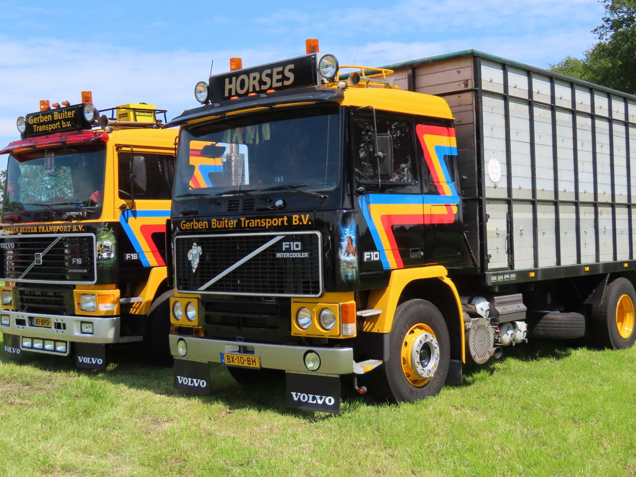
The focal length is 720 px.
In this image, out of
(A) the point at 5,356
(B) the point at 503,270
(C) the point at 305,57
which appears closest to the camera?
(C) the point at 305,57

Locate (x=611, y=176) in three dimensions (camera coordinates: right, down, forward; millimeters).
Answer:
(4172, -877, 10171)

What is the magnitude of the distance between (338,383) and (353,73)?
2812 millimetres

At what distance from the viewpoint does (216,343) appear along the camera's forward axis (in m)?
6.96

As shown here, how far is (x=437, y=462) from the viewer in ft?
17.4

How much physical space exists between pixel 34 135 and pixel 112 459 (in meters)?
5.42

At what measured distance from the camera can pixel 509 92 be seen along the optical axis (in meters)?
8.18

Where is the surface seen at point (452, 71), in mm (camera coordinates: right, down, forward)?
(1472, -1837, 7876)

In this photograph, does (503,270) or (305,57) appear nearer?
(305,57)

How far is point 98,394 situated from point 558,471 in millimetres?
4737

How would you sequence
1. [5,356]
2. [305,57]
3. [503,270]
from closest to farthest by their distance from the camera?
1. [305,57]
2. [503,270]
3. [5,356]

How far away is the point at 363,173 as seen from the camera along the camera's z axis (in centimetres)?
640

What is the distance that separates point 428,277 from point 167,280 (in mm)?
3094

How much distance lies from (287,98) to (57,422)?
11.7 feet

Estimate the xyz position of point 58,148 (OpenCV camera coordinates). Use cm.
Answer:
(-322, -112, 904)

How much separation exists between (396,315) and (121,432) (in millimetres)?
2612

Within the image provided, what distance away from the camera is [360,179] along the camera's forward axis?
250 inches

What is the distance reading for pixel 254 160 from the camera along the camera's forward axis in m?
6.83

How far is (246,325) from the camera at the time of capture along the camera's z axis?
685 centimetres

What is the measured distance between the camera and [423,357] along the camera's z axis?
7.04 m

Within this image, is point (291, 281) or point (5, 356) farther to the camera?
point (5, 356)

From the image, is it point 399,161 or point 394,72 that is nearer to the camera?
point 399,161

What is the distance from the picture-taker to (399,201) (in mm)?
6787
